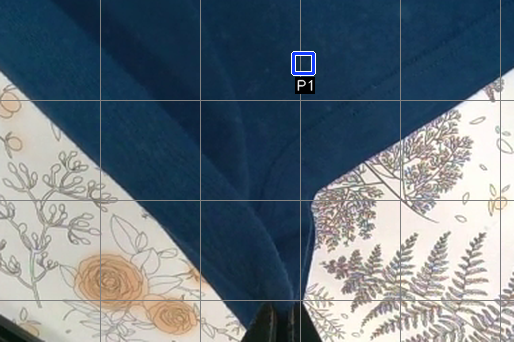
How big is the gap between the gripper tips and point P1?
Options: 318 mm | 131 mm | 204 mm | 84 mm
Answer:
131 mm
